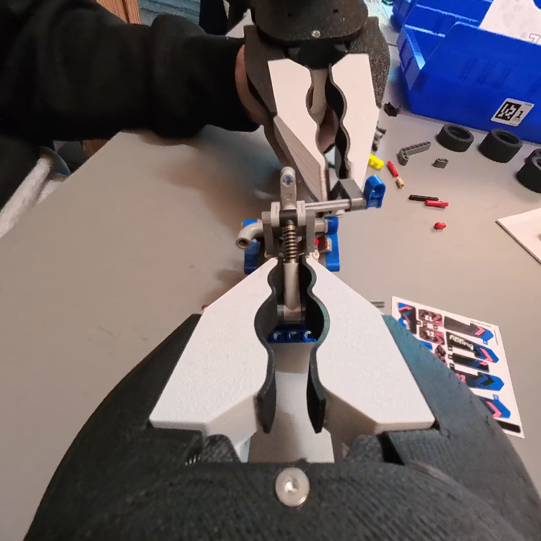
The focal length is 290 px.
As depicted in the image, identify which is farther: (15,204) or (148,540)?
(15,204)

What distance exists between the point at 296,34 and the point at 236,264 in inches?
5.98

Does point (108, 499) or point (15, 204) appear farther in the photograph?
point (15, 204)

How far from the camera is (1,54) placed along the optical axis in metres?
0.28

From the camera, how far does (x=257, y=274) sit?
0.12m

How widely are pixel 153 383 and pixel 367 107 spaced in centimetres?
18.3

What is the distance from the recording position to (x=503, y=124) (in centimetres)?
40.1

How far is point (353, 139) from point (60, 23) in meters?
0.28

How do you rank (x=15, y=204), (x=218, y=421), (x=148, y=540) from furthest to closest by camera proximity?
(x=15, y=204) → (x=218, y=421) → (x=148, y=540)

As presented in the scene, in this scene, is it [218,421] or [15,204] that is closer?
[218,421]

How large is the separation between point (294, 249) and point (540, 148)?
450mm

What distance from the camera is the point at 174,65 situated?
270 mm

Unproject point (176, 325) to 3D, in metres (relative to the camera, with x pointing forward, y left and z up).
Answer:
(0.184, 0.058, -0.035)

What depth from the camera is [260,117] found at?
0.26 m

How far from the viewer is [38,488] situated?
0.428 feet

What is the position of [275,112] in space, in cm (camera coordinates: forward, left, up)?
(17.7, -0.4, 9.3)

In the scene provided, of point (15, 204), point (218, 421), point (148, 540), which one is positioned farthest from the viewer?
point (15, 204)

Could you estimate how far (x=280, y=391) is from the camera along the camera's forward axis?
0.540 feet

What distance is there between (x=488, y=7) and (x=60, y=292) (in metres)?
0.70

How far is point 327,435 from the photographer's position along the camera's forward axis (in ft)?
0.50

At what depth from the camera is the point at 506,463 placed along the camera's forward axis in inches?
2.02

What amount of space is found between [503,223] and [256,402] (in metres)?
0.33

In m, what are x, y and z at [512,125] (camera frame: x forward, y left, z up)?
(0.398, -0.345, 0.205)
